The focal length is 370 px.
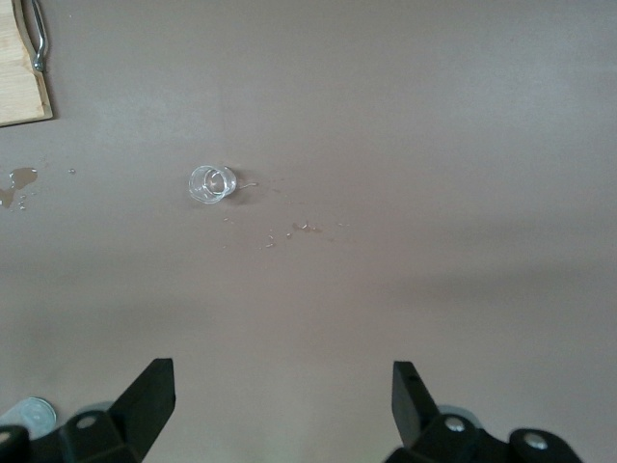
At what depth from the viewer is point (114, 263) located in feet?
1.856

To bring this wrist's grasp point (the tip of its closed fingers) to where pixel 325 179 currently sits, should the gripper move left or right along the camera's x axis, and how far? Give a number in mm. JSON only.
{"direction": "right", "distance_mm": 31}

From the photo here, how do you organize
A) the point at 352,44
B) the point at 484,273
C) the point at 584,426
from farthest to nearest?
the point at 584,426 > the point at 484,273 > the point at 352,44

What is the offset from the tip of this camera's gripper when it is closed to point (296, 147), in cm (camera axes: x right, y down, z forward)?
(-1.0, -17.9, 35.4)

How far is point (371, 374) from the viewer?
0.585 m

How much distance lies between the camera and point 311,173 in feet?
1.718

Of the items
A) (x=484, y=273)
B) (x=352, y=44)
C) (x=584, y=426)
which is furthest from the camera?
(x=584, y=426)

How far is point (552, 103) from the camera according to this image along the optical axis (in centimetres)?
49.0

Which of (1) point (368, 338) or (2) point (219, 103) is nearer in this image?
(2) point (219, 103)

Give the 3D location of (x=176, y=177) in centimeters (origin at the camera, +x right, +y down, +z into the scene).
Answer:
(-19.2, -7.9, 53.4)

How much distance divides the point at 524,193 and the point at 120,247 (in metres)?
0.592

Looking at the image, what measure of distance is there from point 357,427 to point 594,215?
1.569 feet

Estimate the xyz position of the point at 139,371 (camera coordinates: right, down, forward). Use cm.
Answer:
(-28.0, 22.6, 60.3)

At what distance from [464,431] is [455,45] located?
504 mm

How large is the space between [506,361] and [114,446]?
24.07 inches

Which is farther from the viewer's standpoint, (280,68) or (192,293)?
(192,293)

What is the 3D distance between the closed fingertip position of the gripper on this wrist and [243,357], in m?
0.457

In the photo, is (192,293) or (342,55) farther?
(192,293)

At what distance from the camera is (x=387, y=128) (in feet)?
1.662

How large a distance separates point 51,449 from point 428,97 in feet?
1.690

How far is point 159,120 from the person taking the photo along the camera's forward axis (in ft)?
1.699

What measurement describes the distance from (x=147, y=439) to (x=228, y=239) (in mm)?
436

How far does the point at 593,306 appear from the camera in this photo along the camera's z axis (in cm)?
54.5

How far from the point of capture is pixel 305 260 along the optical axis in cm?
55.1

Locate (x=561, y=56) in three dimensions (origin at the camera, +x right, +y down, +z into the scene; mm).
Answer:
(324, -228, 478)

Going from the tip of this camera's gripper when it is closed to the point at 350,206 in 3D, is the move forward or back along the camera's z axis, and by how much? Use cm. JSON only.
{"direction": "forward", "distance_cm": 36.7}

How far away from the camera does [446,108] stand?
0.498 meters
